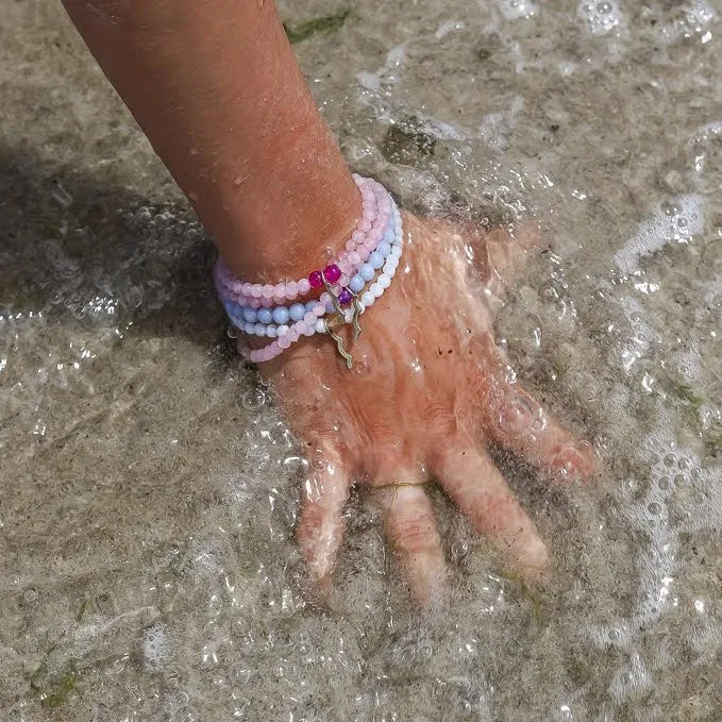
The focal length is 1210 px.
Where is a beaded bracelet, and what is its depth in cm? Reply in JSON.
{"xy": [334, 278], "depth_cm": 37.9}
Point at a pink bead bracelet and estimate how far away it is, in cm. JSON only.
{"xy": [332, 270], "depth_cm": 37.8}
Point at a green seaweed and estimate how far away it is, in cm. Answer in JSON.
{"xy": [316, 26], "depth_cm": 49.5}
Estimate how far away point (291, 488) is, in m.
0.400
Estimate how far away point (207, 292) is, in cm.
43.0
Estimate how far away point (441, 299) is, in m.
0.403
